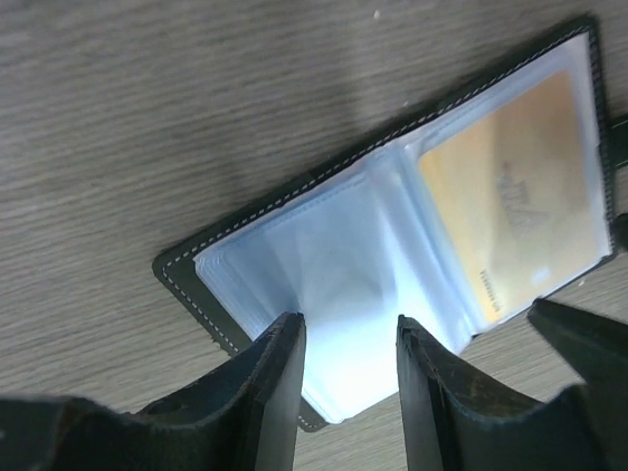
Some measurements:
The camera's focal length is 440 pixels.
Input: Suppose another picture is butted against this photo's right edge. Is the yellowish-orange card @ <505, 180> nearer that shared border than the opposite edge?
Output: yes
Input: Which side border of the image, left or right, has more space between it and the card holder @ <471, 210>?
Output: left
